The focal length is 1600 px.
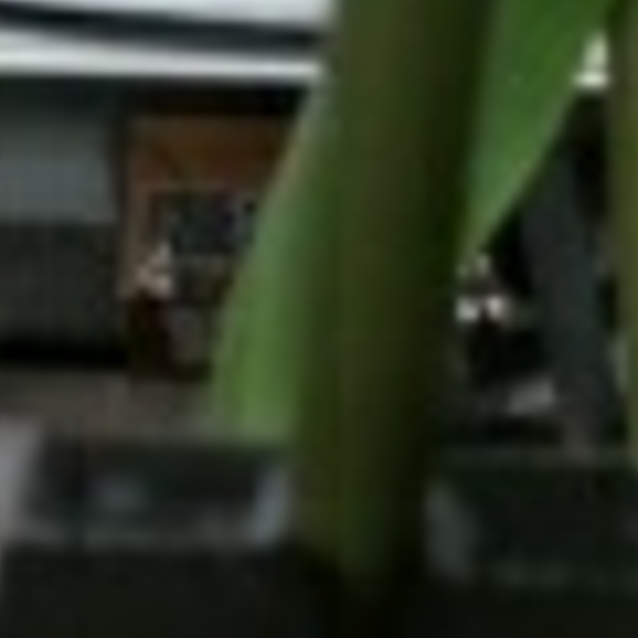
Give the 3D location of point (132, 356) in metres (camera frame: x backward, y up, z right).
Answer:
(-1.684, -0.039, -0.196)

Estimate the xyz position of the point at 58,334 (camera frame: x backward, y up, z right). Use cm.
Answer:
(-217.7, -2.2, -35.5)

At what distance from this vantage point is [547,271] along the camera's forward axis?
1320 mm

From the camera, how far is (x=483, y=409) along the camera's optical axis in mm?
2093

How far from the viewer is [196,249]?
158.3cm

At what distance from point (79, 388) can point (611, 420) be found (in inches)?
43.22

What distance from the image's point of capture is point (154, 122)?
1573mm

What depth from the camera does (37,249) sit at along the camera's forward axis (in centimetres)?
208.6

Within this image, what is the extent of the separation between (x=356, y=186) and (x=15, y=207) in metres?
1.68

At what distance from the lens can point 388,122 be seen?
0.07 m

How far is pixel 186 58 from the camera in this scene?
618 mm

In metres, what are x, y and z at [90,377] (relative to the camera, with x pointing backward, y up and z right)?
(-2.192, -0.080, -0.313)

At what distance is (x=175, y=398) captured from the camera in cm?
223.6

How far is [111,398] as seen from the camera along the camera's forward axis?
7.286 feet
